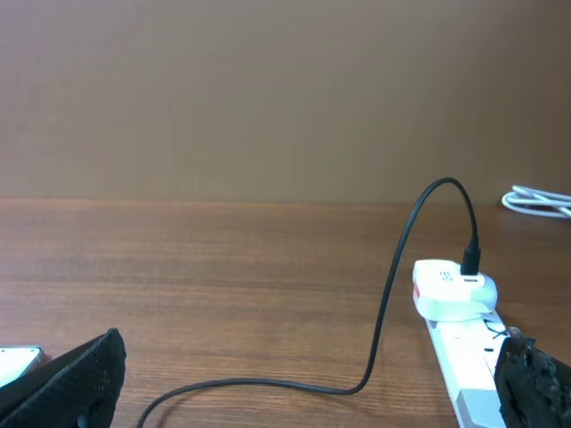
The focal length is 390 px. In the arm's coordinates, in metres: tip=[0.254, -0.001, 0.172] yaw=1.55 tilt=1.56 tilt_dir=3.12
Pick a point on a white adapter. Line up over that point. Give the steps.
White adapter: at (451, 289)
Spot straight below the gripper: below the image
Offset right in the image ≈ 0.125 m
Offset up in the image ≈ 0.208 m
Image right, in the arm's axes = (cos(yaw), sin(yaw)) = (cos(1.55), sin(1.55)) = (0.021, 1.000)
Image up, in the arm's axes = (-sin(yaw), cos(yaw)) = (-1.000, 0.021)
Move = offset right × image right + offset up × image up = 0.125 × (0.021, 1.000) + 0.208 × (-1.000, 0.021) = (-0.205, 0.129) m
Target = tip + move = (0.254, -0.001) + (-0.205, 0.129) = (0.049, 0.128) m
Length of the move = √((-0.205)² + 0.129²) = 0.242 m
Lined up before moving (within 0.02 m)? 0.242 ≥ 0.02, so no
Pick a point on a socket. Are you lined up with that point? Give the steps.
Socket: at (472, 364)
Spot straight below the gripper: below the image
Offset right in the image ≈ 0.129 m
Offset up in the image ≈ 0.151 m
Image right, in the arm's axes = (cos(yaw), sin(yaw)) = (cos(1.55), sin(1.55)) = (0.021, 1.000)
Image up, in the arm's axes = (-sin(yaw), cos(yaw)) = (-1.000, 0.021)
Move = offset right × image right + offset up × image up = 0.129 × (0.021, 1.000) + 0.151 × (-1.000, 0.021) = (-0.148, 0.132) m
Target = tip + move = (0.254, -0.001) + (-0.148, 0.132) = (0.106, 0.131) m
Length of the move = √((-0.148)² + 0.132²) = 0.198 m
Lined up (within 0.02 m)? 0.198 ≥ 0.02, so no
